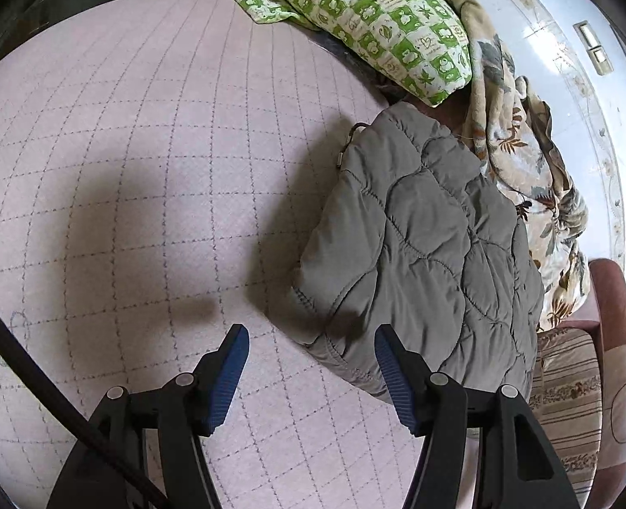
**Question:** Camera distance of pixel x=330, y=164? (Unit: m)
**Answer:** Depth: 0.261 m.

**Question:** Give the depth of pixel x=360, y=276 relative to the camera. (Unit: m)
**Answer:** The camera is 0.148 m from pixel x=360, y=276.

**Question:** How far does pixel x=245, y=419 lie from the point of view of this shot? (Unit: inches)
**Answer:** I'd estimate 5.3 in.

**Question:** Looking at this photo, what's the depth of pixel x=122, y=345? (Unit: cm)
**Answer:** That's 10.6 cm.

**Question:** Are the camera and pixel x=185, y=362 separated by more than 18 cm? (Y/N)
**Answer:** N

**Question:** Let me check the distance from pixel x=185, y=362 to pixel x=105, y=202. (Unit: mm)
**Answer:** It comes to 114 mm.

